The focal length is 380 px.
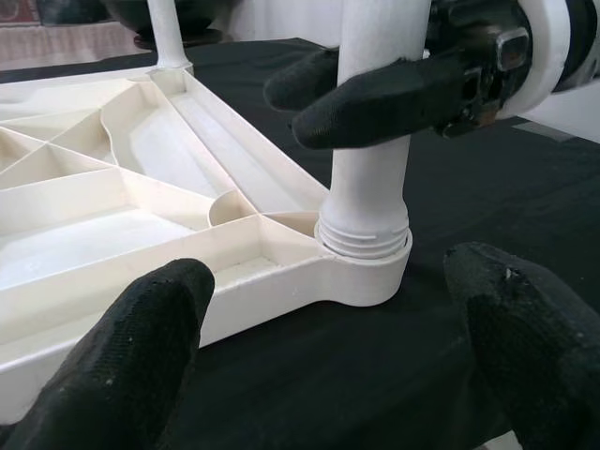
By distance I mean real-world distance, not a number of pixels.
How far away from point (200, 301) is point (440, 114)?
0.098 m

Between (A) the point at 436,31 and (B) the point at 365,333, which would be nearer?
(A) the point at 436,31

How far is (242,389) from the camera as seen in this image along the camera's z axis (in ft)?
0.575

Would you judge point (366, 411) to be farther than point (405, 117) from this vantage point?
Yes

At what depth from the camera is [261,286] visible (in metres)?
0.185

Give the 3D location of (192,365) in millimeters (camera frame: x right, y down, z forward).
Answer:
(-25, 31, 85)

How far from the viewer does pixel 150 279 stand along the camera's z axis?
0.080 m

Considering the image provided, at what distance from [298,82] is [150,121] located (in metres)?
0.298

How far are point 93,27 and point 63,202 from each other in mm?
1037

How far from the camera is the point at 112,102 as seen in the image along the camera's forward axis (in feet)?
1.300

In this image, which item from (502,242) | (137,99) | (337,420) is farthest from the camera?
(137,99)

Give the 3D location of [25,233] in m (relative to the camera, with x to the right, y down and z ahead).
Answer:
(-0.186, 0.005, 0.253)

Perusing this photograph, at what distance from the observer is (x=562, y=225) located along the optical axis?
279mm

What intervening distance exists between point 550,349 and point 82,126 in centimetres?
39.7

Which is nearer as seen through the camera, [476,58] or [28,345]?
[476,58]

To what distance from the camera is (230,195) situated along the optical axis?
24.8cm

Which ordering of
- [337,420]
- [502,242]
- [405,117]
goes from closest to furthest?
[405,117], [337,420], [502,242]

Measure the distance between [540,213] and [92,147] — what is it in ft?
1.287

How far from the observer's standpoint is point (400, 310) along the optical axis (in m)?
0.210

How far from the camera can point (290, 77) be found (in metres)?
0.173

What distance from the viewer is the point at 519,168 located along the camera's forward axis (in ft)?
1.140

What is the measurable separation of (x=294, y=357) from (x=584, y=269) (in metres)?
0.195

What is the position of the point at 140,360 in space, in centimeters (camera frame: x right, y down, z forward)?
(-2.7, 2.2, 6.4)
